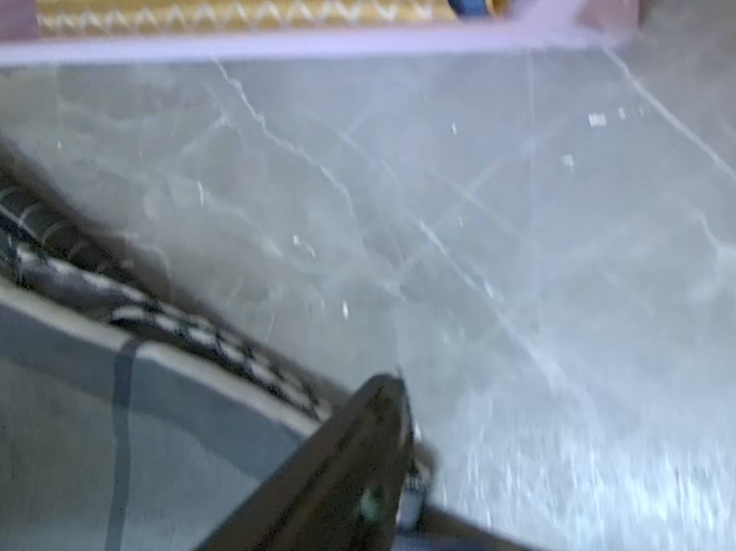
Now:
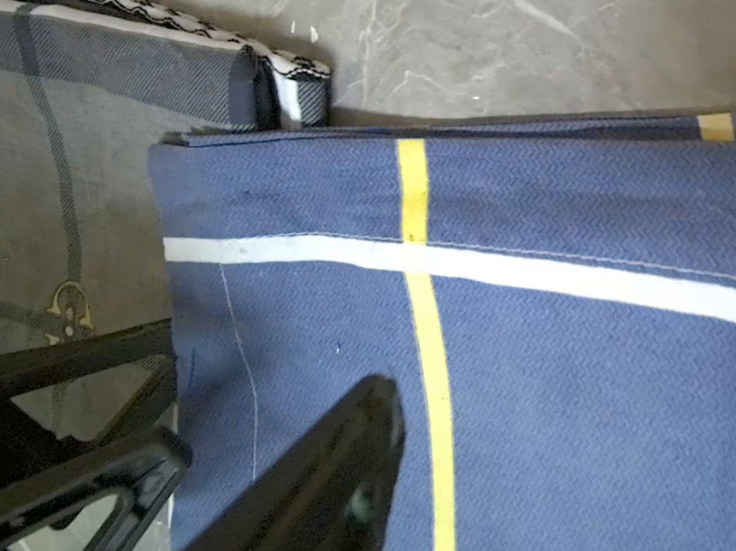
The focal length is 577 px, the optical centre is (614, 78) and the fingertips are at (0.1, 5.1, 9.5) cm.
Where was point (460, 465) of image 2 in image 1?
out of view
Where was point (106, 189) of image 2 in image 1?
[165, 518]
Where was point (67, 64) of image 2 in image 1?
[162, 407]
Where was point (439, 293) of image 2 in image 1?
out of view
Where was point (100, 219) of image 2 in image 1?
[149, 545]
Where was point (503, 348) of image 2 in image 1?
out of view
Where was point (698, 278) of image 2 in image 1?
out of view
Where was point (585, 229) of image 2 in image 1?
out of view
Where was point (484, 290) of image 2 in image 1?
out of view
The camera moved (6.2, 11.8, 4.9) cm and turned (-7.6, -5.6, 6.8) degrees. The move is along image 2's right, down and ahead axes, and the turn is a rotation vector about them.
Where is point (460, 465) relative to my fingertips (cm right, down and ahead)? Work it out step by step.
Match in image 1: out of view, so can't triangulate
Estimated depth: about 17.8 cm
Right of the camera: about -4.8 cm
Down from the camera: about 11.2 cm
From the fingertips = (right, down, depth) - fingertips = (-4.8, 11.2, 17.8) - (0.1, 5.1, 9.5) = (-4.9, 6.1, 8.3) cm
Between the fingers? no
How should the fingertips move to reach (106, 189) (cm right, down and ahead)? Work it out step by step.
Match in image 1: (165, 518)
Lens distortion: small, but non-square pixels can throw off triangulation
Estimated depth: about 23.7 cm
Right of the camera: about -21.0 cm
Down from the camera: about 4.3 cm
From the fingertips = (right, down, depth) - fingertips = (-21.0, 4.3, 23.7) - (0.1, 5.1, 9.5) = (-21.1, -0.8, 14.2) cm
Between the fingers? no
